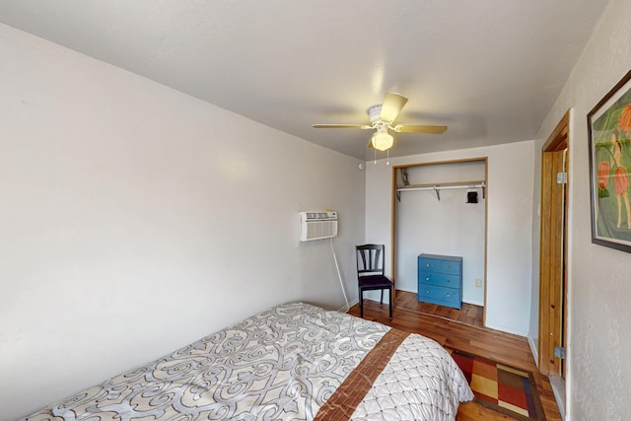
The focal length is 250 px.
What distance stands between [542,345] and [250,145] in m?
3.12

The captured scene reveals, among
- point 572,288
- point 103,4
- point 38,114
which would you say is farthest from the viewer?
point 572,288

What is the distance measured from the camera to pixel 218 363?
4.90 ft

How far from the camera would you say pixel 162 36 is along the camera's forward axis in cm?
116

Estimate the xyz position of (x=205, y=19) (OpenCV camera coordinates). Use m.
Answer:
(-0.46, -0.81, 1.05)

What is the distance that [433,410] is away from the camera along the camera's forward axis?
4.03 feet

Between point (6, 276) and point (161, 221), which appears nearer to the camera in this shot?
point (6, 276)

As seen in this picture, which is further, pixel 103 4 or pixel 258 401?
pixel 258 401

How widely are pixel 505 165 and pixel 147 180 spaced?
359 cm

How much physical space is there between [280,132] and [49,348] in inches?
85.1

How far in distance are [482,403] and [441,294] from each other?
75.5 inches

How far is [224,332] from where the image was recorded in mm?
1861

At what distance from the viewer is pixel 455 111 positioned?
6.58 feet

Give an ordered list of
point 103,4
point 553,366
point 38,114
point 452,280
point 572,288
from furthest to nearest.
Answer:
1. point 452,280
2. point 553,366
3. point 572,288
4. point 38,114
5. point 103,4

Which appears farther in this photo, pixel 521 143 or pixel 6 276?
pixel 521 143

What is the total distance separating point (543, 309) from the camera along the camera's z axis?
218 cm

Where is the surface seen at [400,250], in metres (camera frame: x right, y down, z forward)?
(1.49, 0.71, 4.36)

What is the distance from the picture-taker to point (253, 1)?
3.14ft

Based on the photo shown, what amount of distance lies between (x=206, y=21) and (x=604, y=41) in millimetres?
1647

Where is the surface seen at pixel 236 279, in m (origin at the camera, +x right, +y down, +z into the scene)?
(-0.66, 0.58, 2.09)

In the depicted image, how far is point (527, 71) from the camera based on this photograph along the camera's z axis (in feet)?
4.65

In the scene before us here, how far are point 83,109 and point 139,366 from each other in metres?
1.49

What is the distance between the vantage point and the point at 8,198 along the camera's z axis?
110 cm
